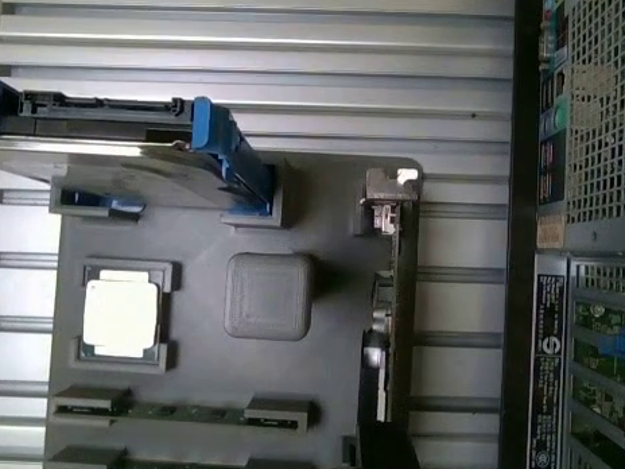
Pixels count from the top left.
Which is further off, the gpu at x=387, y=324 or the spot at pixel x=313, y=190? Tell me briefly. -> Probably the spot at pixel x=313, y=190.
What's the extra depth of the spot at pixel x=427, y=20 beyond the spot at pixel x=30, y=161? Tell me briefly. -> Looks like 13.0 cm.
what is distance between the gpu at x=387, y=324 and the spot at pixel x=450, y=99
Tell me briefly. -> roughly 15.9 cm
